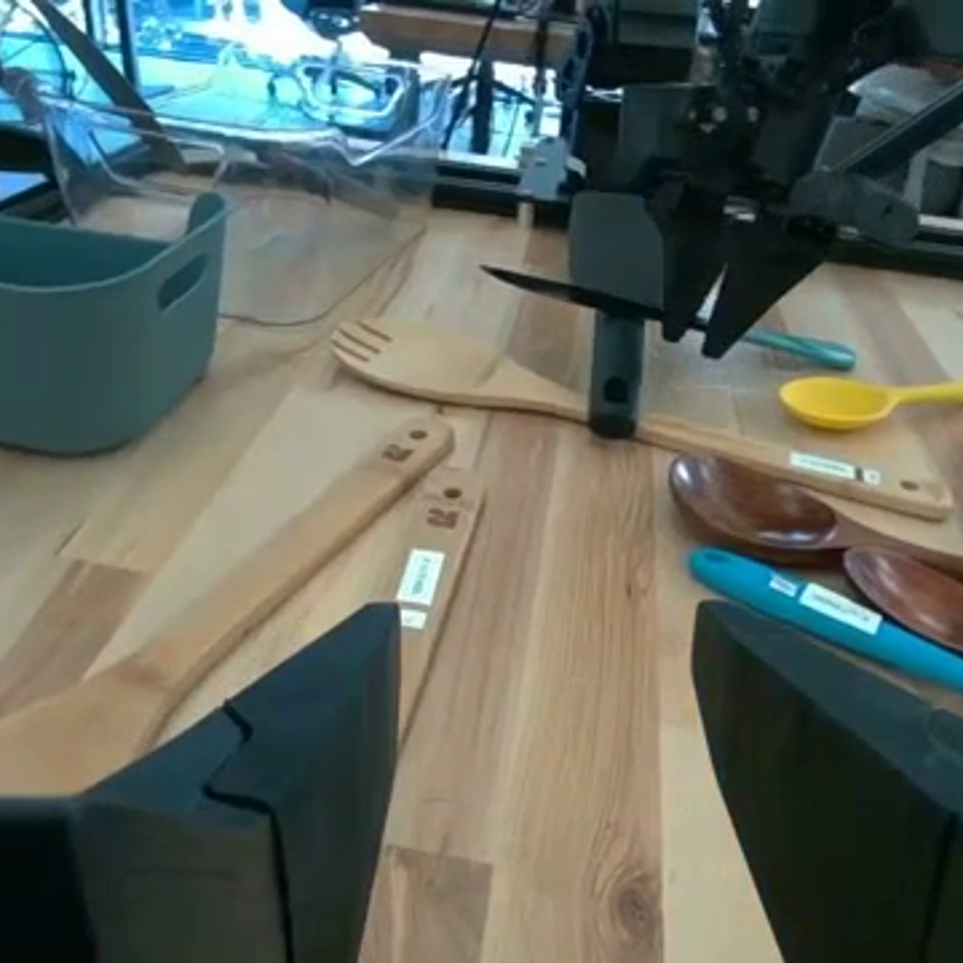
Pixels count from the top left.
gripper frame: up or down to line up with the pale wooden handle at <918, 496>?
down
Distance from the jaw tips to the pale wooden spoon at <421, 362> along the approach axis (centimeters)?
36
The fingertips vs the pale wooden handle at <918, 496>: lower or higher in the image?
lower
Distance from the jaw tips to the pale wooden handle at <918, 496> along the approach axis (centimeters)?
27
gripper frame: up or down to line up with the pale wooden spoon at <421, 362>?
down
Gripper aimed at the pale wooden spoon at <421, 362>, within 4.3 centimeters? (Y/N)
N
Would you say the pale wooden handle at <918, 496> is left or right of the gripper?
right
